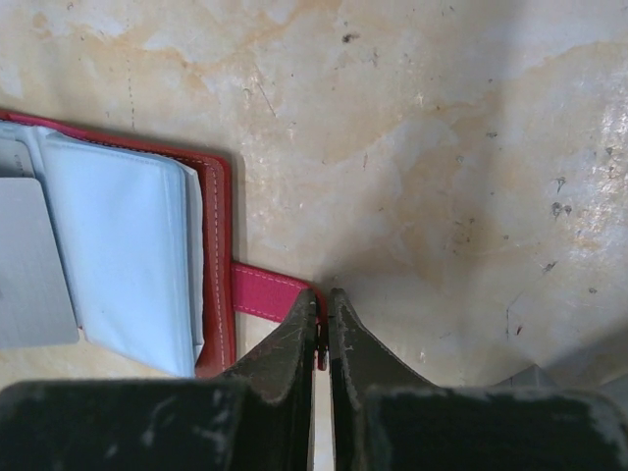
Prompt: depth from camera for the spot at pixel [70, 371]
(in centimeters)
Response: 24.3

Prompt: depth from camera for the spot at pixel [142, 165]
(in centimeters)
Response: 14.7

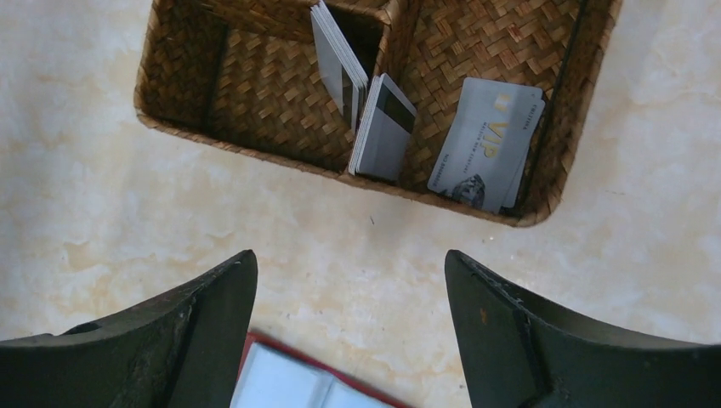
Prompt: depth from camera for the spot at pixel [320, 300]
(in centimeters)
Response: 29.1

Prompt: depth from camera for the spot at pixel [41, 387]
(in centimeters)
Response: 5.0

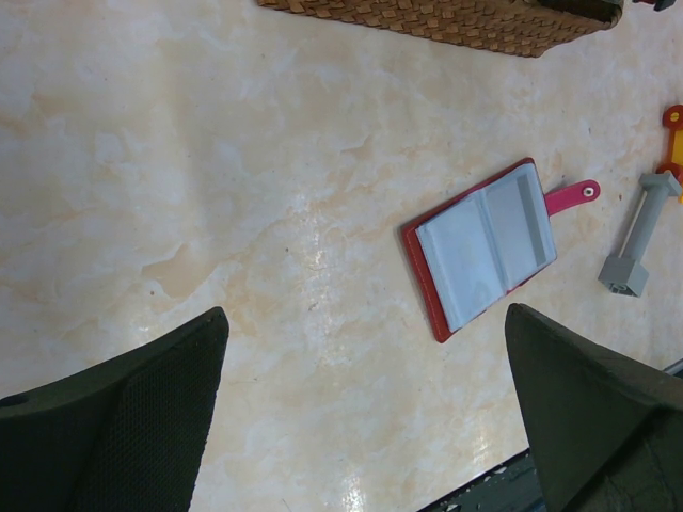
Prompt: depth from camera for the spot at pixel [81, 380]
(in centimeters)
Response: 9.2

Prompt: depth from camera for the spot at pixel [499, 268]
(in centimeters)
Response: 39.2

